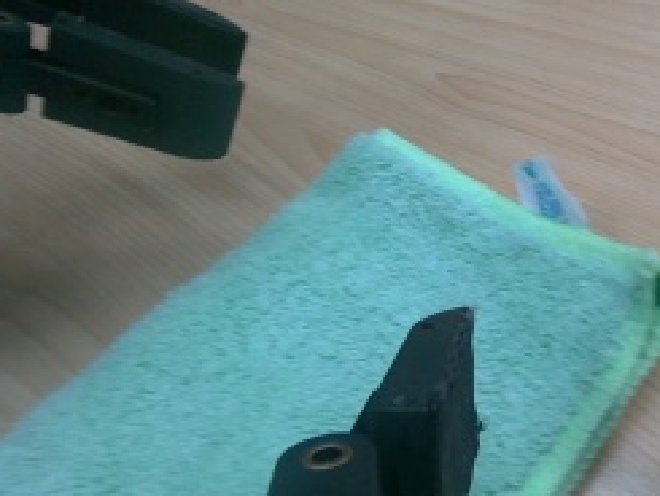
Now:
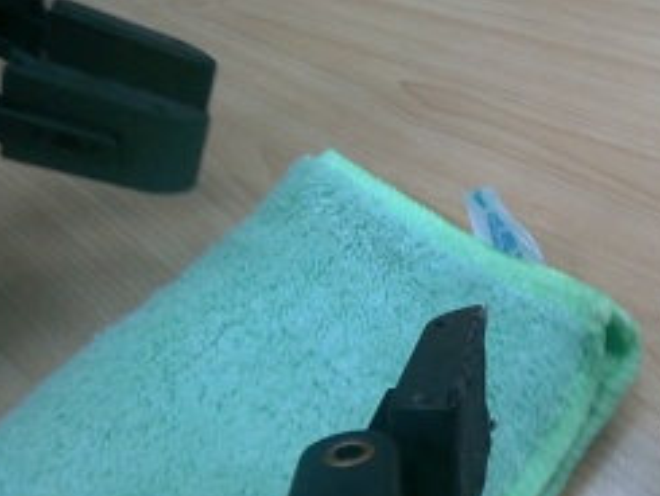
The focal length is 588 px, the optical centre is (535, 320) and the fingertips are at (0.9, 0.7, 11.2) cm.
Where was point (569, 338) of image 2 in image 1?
[618, 291]
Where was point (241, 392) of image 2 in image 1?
[308, 343]
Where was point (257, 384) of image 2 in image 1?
[323, 336]
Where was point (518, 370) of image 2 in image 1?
[570, 320]
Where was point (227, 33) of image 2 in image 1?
[265, 30]
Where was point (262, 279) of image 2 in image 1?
[323, 244]
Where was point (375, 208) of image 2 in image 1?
[430, 180]
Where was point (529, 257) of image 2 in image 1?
[575, 222]
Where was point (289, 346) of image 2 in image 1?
[351, 303]
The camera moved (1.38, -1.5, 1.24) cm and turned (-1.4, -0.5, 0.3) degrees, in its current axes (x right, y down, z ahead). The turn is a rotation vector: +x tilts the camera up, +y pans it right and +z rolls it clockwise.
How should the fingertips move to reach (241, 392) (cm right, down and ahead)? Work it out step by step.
Same point in image 1: (308, 343)
Lens distortion: small
Without the rotation = (308, 343) rotated by (1.4, 0.5, -0.3) degrees = (314, 330)
Parallax in x = 314 - 241 = 73 px
Pixels from centre = 314 - 535 = -221 px
Depth = (focal length × move right - pixels from centre × move ahead) / parallax = (588 × 1.38 - (-221) × 1.24) / 73 = (811.44 - (-274.04)) / 73 = 1085.48 / 73 = 14.9 cm
Right of the camera = (x - centre x) × depth / focal length = (241 - 535) × 14.9 / 588 = -7.5 cm
Down from the camera = (y - centre y) × depth / focal length = (392 - 320) × 14.9 / 588 = 1.8 cm
From the fingertips = (right, down, depth) - fingertips = (-7.5, 1.8, 14.9) - (0.9, 0.7, 11.2) = (-8.4, 1.1, 3.7) cm
Between the fingers? no
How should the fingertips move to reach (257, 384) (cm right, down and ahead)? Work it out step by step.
Same point in image 1: (323, 336)
Lens distortion: small
Without the rotation = (323, 336) rotated by (1.4, 0.5, -0.3) degrees = (329, 323)
Parallax in x = 329 - 257 = 72 px
Pixels from centre = 329 - 535 = -206 px
Depth = (focal length × move right - pixels from centre × move ahead) / parallax = (588 × 1.38 - (-206) × 1.24) / 72 = (811.44 - (-255.44)) / 72 = 1066.88 / 72 = 14.8 cm
Right of the camera = (x - centre x) × depth / focal length = (257 - 535) × 14.8 / 588 = -7.0 cm
Down from the camera = (y - centre y) × depth / focal length = (384 - 320) × 14.8 / 588 = 1.6 cm
From the fingertips = (right, down, depth) - fingertips = (-7.0, 1.6, 14.8) - (0.9, 0.7, 11.2) = (-7.9, 0.9, 3.6) cm
Between the fingers? no
